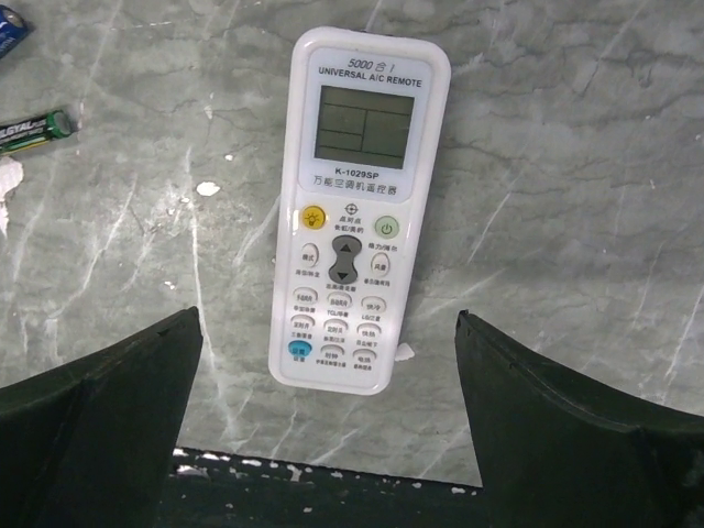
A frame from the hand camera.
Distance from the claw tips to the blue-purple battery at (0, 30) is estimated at 14.5 cm.
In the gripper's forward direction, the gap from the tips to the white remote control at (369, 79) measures 5.4 cm.
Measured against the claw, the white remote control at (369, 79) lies right.
